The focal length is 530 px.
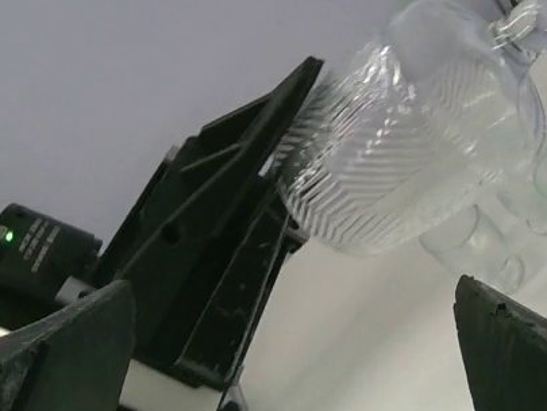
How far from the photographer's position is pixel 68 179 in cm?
78.9

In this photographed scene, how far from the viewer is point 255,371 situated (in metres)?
0.79

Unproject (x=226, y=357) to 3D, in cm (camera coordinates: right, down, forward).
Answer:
(-1.8, 5.9, 20.5)

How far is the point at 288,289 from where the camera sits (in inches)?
32.95

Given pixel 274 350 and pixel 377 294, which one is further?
pixel 274 350

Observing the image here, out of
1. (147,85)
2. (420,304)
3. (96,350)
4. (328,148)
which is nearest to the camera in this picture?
(96,350)

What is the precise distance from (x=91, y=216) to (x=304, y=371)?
396mm

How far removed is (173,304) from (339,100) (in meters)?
0.10

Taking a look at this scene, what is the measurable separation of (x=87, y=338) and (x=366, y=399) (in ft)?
1.81

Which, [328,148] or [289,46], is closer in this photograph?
[328,148]

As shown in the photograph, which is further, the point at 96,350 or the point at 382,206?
the point at 382,206

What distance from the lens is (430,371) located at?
567mm

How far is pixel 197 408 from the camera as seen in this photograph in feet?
0.70

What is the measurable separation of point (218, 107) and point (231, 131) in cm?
58.0

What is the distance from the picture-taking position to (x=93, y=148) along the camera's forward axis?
2.559 feet

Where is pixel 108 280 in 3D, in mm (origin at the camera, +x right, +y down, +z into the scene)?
(-73, 34, 240)

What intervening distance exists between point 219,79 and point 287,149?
0.61 m

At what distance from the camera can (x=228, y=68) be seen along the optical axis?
0.78 m

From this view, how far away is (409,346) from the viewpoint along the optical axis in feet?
1.99

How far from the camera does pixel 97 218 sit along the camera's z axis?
32.55 inches

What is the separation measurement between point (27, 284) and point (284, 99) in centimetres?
16.6

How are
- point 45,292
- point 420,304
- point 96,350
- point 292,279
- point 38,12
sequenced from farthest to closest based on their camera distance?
point 292,279 → point 38,12 → point 420,304 → point 45,292 → point 96,350

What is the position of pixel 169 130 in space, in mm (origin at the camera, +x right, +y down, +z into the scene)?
(-152, -110, 796)
